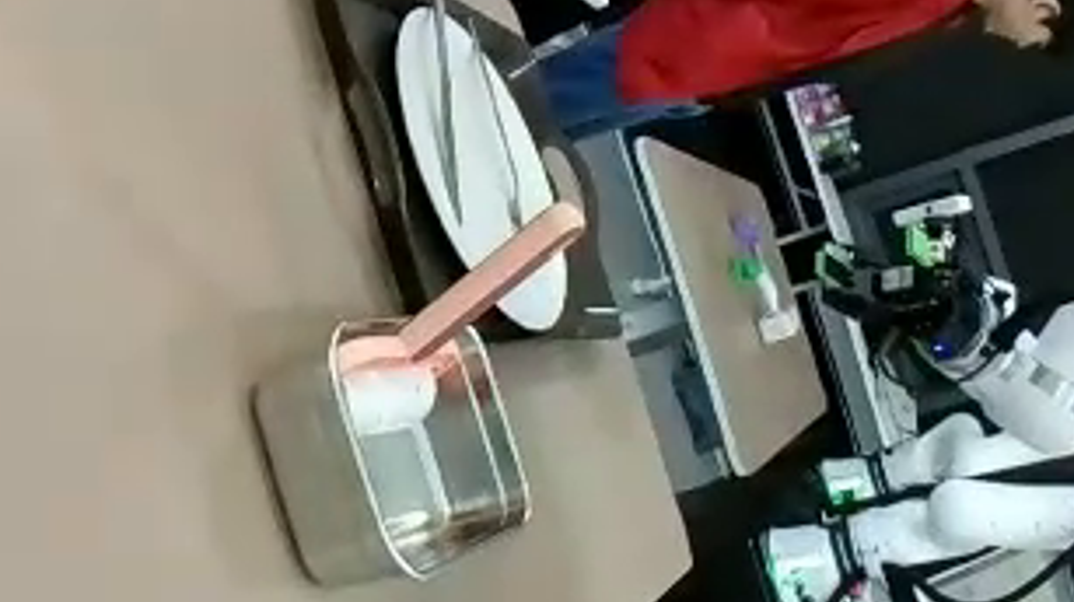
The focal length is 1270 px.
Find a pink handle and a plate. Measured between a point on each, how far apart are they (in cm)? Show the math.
Pink handle: pixel (557, 225), depth ≈ 63.1 cm
Plate: pixel (488, 113), depth ≈ 97.7 cm
Gap in the image plane ≈ 14.8 cm
Depth gap = 97.7 - 63.1 = 34.6 cm
Straight-line distance = √(gap in the image plane² + depth gap²) = √(14.8² + 34.6²) = 37.6 cm
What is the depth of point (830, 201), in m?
4.412
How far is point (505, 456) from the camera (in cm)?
73.5
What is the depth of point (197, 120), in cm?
62.0
